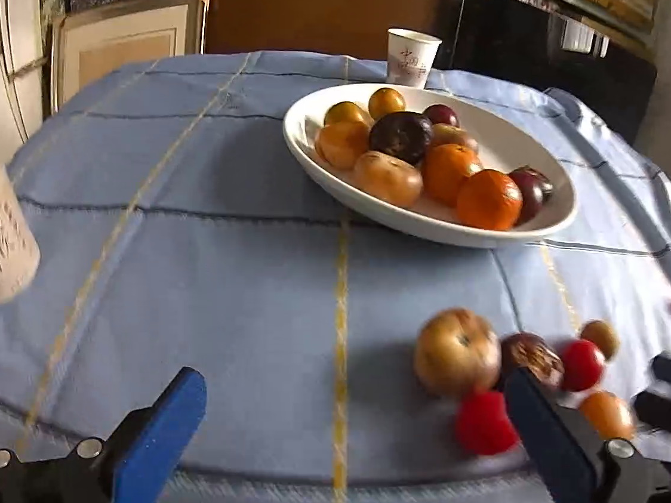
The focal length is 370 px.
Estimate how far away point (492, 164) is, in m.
0.338
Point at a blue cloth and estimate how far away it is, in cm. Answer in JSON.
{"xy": [188, 244], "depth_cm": 21.6}
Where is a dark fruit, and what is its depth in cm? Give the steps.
Position in the image: (405, 133)
Edge pixels: (374, 124), (429, 144)
Span in pixels = sqrt((429 - 374)^2 + (144 - 124)^2) = 59 px
Physical span: about 4.2 cm
Depth = focal length * physical span / span in pixels = 370 * 4.2 / 59 = 26.3 cm
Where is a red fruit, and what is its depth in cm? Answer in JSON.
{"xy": [484, 427], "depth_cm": 13.8}
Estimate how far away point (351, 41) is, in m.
1.090
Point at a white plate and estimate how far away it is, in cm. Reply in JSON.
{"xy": [507, 147], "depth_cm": 34.9}
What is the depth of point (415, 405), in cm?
16.5
